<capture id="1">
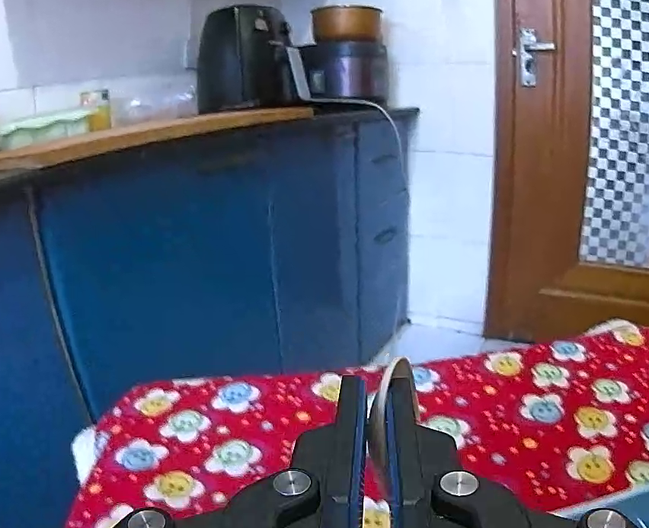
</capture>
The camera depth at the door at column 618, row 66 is 1.098 m.
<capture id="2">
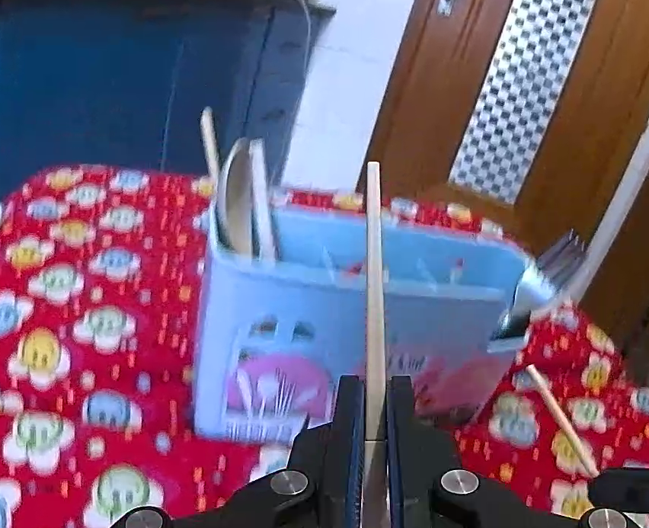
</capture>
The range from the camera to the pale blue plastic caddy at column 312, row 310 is 0.204 m.
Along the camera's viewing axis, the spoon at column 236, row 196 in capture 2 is 0.222 m out.
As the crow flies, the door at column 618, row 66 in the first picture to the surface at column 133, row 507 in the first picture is 1.488 m.
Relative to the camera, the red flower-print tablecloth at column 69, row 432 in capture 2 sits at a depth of 0.210 m.
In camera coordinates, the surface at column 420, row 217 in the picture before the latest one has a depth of 1.586 m.
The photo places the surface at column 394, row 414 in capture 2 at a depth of 0.103 m.
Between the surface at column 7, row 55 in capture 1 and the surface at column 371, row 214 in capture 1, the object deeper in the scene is the surface at column 371, row 214 in capture 1.
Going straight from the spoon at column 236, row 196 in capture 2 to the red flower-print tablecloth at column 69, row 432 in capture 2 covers 0.151 m.
